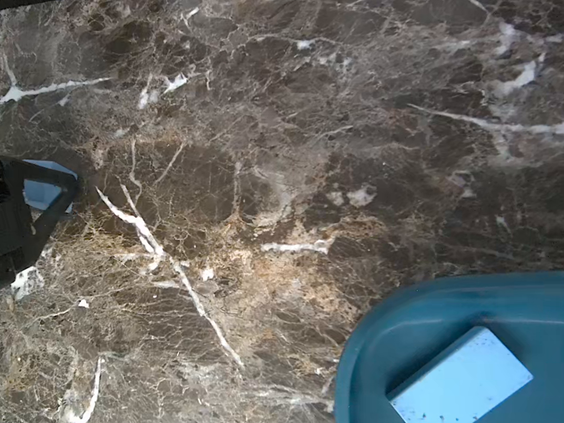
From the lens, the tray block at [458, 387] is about 20 centimetres away.
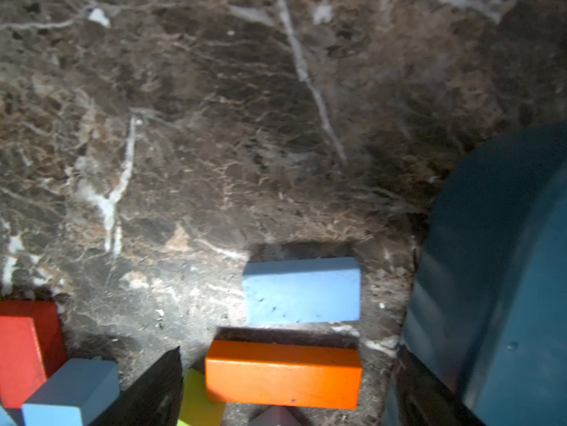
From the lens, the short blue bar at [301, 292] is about 13 centimetres away.
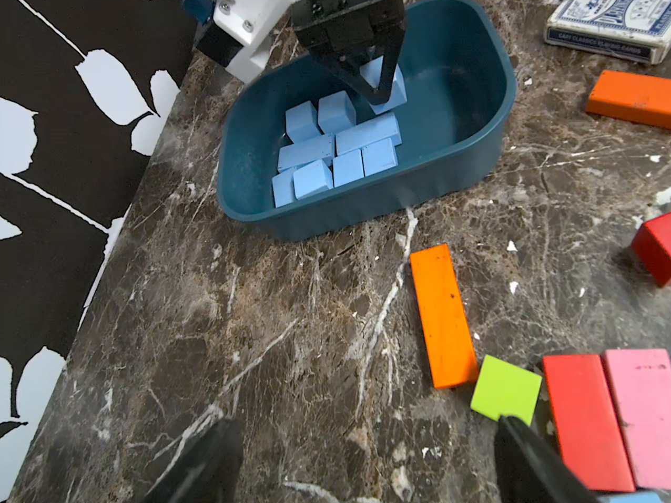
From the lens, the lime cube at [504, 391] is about 19 centimetres away.
